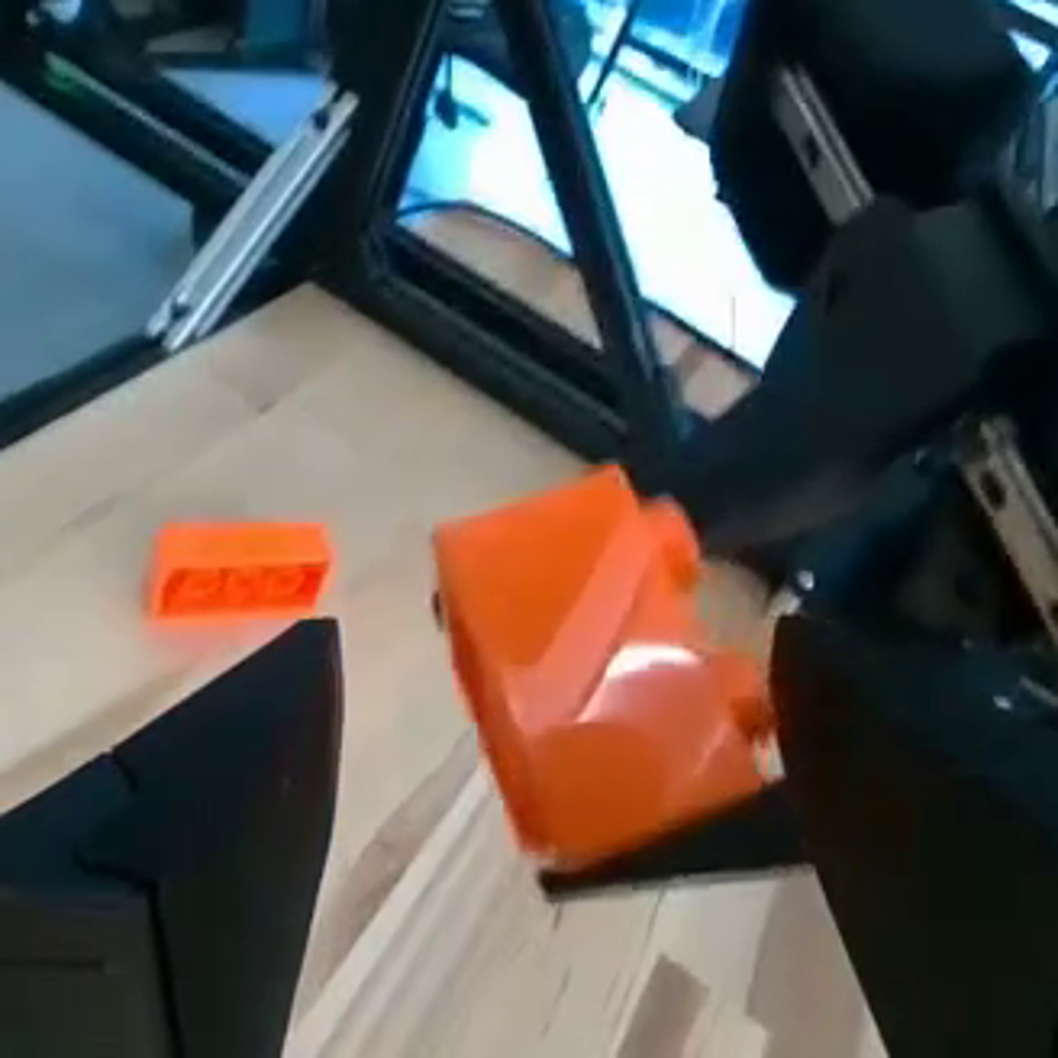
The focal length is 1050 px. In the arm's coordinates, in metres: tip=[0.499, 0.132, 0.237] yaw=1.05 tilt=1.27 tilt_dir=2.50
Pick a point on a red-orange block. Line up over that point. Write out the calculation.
Red-orange block: pixel (233, 569)
Going straight down, the gripper lands at: (573, 655)
Offset right in the image ≈ -0.026 m
Offset up in the image ≈ 0.203 m
Image right, in the arm's axes = (cos(yaw), sin(yaw)) = (cos(1.05), sin(1.05)) = (0.498, 0.867)
Image up, in the arm's axes = (-sin(yaw), cos(yaw)) = (-0.867, 0.498)
Move = offset right · image right + offset up · image up = -0.026 · (0.498, 0.867) + 0.203 · (-0.867, 0.498) = (-0.189, 0.079) m
New position = tip + move = (0.499, 0.132) + (-0.189, 0.079) = (0.310, 0.211) m
Length of the move = √((-0.189)² + 0.079²) = 0.205 m
Lined up to begin with (within 0.02 m)? 0.205 ≥ 0.02, so no
